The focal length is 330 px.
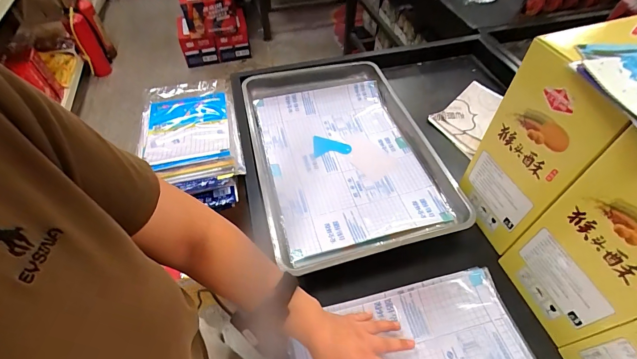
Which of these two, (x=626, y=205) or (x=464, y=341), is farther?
(x=464, y=341)

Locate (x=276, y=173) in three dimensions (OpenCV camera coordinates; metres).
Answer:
(-0.098, -0.014, 0.758)

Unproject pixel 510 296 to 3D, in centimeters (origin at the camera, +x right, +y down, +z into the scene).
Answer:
(35.3, 21.6, 60.0)

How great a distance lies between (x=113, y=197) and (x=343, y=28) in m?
2.056

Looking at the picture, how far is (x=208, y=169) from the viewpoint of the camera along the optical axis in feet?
2.198

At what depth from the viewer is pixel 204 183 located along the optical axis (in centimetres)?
63.5

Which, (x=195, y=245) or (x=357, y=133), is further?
(x=357, y=133)

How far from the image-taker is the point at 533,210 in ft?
1.671

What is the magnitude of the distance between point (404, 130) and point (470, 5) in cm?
61.8

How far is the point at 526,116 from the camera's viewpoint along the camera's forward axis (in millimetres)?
472

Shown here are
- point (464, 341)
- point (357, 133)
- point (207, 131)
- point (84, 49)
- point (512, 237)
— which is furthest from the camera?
point (84, 49)

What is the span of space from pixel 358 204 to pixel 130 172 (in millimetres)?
491

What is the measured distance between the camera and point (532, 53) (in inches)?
16.60

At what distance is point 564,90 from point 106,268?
51.4cm

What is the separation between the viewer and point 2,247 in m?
0.170

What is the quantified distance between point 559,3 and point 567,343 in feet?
3.071

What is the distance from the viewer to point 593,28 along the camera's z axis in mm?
433

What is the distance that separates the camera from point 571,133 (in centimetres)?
41.8

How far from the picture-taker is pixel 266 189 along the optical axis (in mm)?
687

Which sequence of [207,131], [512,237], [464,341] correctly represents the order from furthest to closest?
[207,131] → [512,237] → [464,341]

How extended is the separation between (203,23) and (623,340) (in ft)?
6.886

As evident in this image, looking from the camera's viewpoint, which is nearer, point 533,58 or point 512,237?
point 533,58

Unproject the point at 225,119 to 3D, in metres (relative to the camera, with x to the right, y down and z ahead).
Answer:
(-0.217, -0.140, 0.759)
